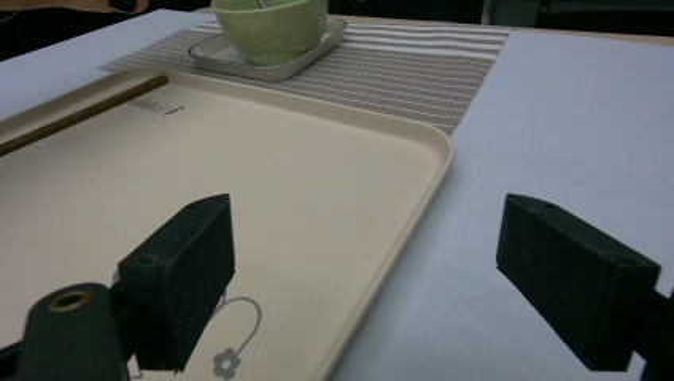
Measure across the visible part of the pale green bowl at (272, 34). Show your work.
Actual span ≈ 9.7 cm
Opposite edges: (224, 32), (323, 32)
Span in the image = 323 - 224 = 99 px
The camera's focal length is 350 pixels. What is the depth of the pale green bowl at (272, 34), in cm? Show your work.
Distance from the camera = focal length × actual span / span in the image = 350 × 9.7 / 99 = 34.3 cm
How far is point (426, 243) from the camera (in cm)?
17.9
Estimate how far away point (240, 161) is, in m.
0.247
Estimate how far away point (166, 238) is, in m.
0.073
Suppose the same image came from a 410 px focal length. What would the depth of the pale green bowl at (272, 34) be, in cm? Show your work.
Distance from the camera = focal length × actual span / span in the image = 410 × 9.7 / 99 = 40.2 cm
